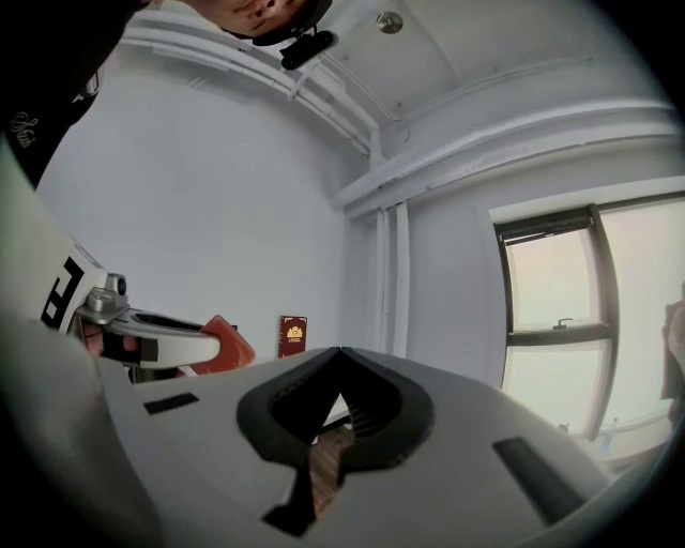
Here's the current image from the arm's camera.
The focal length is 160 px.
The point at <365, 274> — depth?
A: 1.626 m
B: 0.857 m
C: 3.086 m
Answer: A
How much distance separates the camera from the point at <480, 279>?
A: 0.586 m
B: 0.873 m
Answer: B
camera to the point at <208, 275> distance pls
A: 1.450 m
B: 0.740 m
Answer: B
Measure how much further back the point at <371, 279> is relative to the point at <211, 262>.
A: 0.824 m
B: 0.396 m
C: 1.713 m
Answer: A
